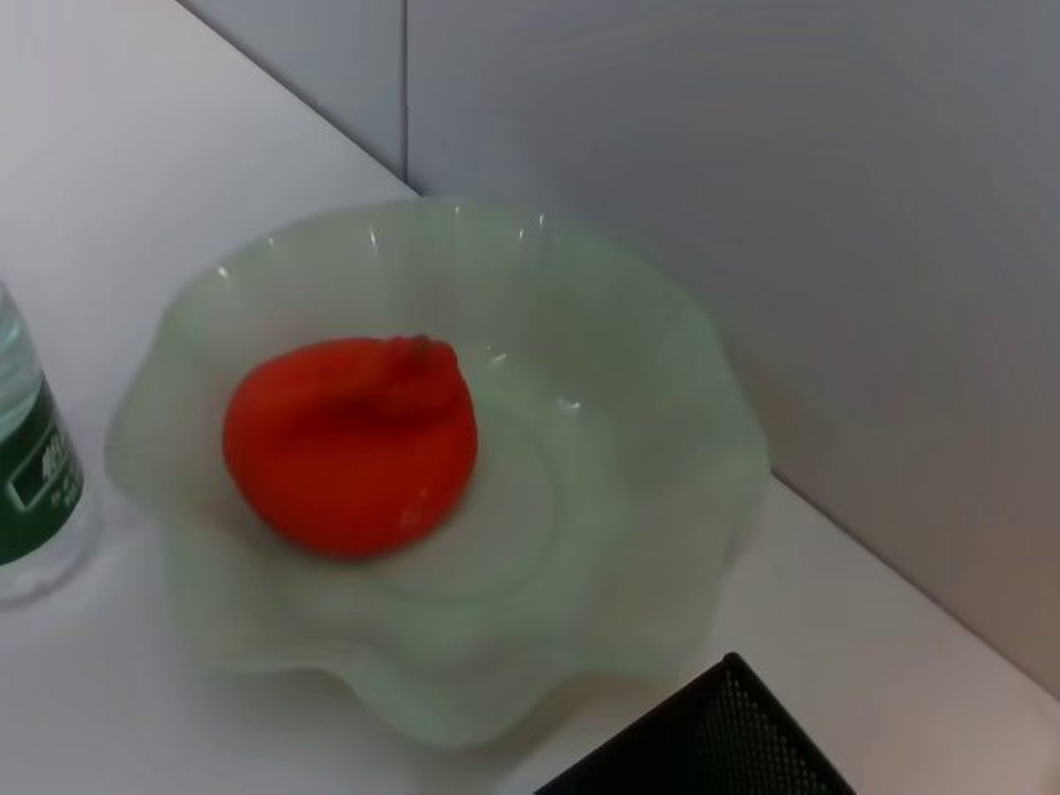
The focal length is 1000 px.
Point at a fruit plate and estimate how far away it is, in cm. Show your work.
Position in the image: (663, 497)
Opposite edges: (146, 358), (725, 566)
Apparent size = √((725 − 146)² + (566 − 358)²) = 615 px
Actual size ≈ 20.9 cm
Distance from the camera = focal length × actual size ÷ apparent size = 1000 × 20.9 ÷ 615 = 34.0 cm
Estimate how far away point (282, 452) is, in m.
0.33
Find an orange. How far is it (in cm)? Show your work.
Position in the image: (351, 443)
Opposite edges: (224, 453), (475, 443)
Apparent size = √((475 − 224)² + (453 − 443)²) = 251 px
Actual size ≈ 8.6 cm
Distance from the camera = focal length × actual size ÷ apparent size = 1000 × 8.6 ÷ 251 = 34.3 cm
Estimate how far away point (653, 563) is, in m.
0.36
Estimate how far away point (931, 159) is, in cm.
29.2
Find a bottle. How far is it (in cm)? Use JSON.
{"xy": [28, 479], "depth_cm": 30.2}
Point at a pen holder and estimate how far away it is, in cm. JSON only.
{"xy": [714, 744], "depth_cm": 23.2}
